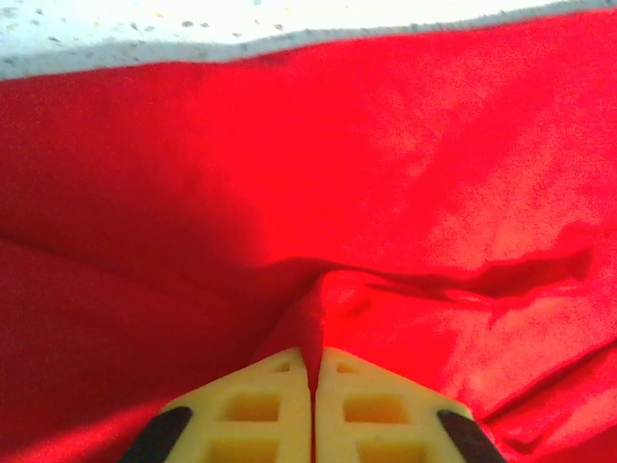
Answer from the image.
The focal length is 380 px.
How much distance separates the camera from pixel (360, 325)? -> 11.8 cm
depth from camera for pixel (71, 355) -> 9.5 cm
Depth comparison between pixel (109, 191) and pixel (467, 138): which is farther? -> Pixel (467, 138)
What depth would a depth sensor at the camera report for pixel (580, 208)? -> 15.1 cm
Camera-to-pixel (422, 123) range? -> 12.4 cm
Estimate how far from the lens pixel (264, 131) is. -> 10.6 cm
